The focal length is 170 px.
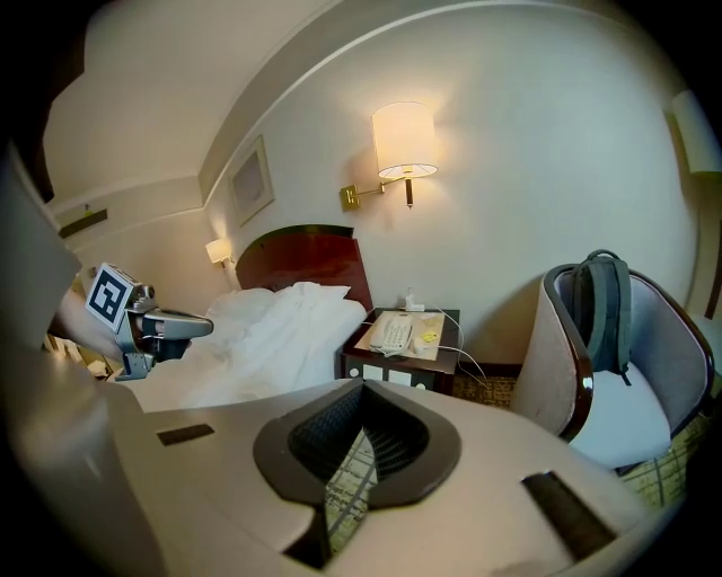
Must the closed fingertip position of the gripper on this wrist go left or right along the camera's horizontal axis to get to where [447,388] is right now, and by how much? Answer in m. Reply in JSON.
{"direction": "right", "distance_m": 0.300}

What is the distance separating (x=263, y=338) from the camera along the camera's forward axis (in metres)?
0.69

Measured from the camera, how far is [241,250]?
1.78 meters

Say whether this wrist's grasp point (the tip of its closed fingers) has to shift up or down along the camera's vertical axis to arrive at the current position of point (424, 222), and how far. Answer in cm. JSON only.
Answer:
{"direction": "up", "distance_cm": 39.8}

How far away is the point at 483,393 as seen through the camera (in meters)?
0.81

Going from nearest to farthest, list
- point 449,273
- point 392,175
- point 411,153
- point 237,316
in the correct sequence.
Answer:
point 411,153 → point 392,175 → point 449,273 → point 237,316

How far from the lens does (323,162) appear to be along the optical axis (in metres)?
0.88

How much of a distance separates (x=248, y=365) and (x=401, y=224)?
93.6 cm

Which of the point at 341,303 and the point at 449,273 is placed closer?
the point at 449,273

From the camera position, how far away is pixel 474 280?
0.76 m

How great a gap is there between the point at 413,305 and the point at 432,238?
0.37 m

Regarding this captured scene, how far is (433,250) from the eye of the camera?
0.81 meters

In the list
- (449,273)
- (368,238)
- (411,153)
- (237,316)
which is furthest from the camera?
(237,316)

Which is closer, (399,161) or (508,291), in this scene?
(399,161)

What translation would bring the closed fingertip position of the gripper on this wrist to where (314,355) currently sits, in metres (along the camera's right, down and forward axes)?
(-0.198, 0.220, 0.601)

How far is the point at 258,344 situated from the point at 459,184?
3.704ft

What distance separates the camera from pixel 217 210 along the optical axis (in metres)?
1.81

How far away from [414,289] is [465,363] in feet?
1.99

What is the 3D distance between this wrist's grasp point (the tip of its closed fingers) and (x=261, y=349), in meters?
0.69

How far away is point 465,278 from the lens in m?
0.78

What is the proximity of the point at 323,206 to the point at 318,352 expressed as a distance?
34.05 inches

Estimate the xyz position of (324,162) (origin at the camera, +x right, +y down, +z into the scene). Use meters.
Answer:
(-0.223, -0.791, 0.880)

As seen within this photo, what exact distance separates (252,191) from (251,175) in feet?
0.49

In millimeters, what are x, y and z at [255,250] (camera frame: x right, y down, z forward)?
(-1100, -441, 1593)

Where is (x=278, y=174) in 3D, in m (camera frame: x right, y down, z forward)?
(-0.635, -0.911, 1.079)

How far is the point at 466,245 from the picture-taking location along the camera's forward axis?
72.0 cm
